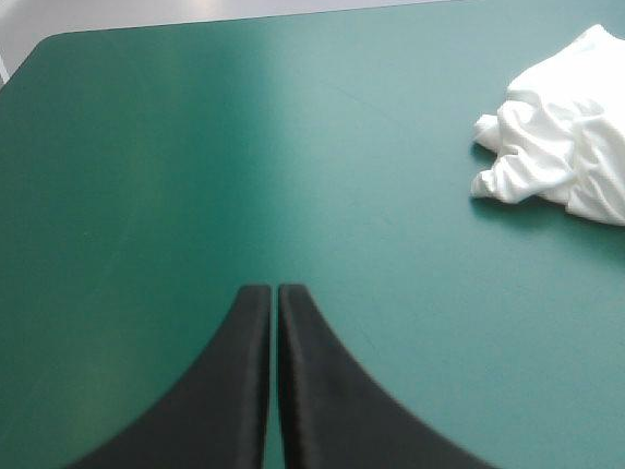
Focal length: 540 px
Measured along the approach axis, the fingertips are short of the T-shirt at pixel 560,158 by 10.1 in.
In this image, the T-shirt at pixel 560,158 sits on the gripper's right.
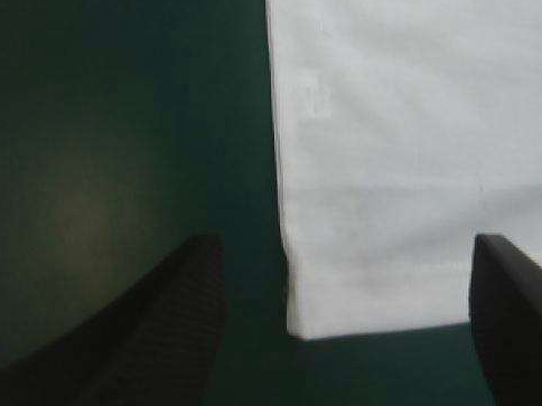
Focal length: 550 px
Measured along the approach axis, the fingertips are short of the T-shirt at pixel 474,88 by 4.4 in.
In this image, the T-shirt at pixel 474,88 sits on the gripper's right.
